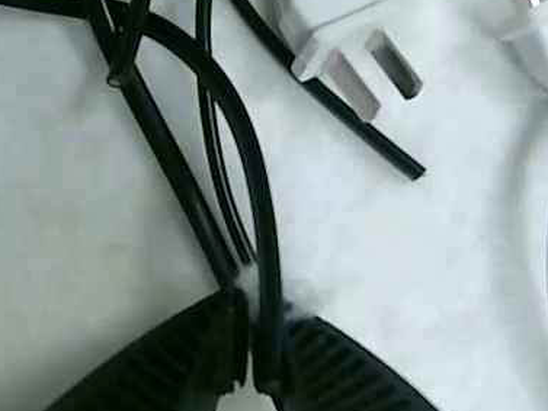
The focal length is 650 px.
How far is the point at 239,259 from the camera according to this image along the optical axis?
136mm

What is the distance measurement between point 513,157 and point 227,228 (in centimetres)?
6.3

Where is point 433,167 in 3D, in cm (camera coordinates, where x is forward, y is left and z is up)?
(14.0, -3.4, 0.8)

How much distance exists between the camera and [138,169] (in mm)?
136

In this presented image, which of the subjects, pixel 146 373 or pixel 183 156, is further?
pixel 183 156

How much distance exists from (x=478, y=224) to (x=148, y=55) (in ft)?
0.26

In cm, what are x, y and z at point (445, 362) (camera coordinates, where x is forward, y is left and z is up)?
(13.6, -3.6, -3.3)

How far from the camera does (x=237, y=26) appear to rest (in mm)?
140

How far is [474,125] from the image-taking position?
141 mm

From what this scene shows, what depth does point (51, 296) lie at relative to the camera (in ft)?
0.44

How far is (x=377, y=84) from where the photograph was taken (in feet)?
0.46

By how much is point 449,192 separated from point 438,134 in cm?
1.3

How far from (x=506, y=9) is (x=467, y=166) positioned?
0.119ft

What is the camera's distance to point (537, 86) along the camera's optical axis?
14.2 cm

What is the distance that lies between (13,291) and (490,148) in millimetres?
104

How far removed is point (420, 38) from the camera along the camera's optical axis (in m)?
0.14

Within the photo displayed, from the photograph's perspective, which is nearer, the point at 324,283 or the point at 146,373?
the point at 146,373

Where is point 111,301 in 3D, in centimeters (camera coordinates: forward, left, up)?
(13.4, 3.3, -2.0)

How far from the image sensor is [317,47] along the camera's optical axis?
0.415 feet

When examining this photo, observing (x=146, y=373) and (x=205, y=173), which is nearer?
(x=146, y=373)
